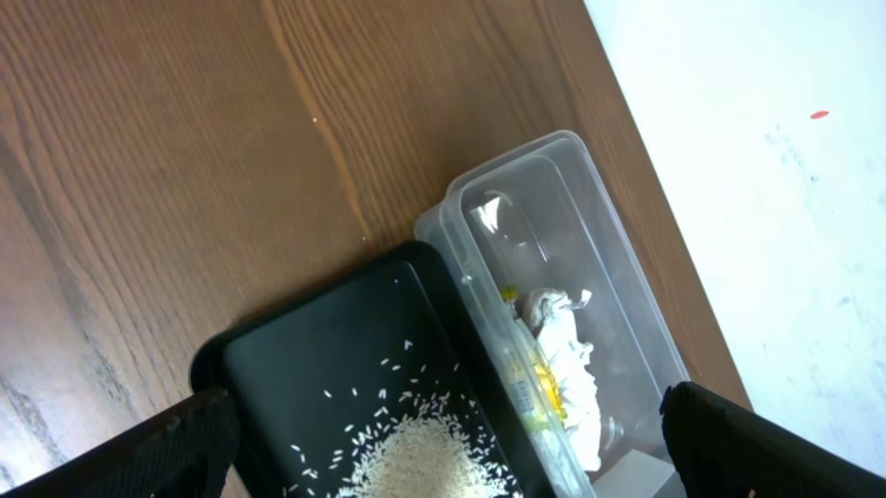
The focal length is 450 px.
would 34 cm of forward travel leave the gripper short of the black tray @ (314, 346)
No
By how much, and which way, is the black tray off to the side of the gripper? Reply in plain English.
9.9 cm left, approximately.
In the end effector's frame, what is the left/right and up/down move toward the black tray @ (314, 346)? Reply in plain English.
Go 9.9 cm left and 14.2 cm down.
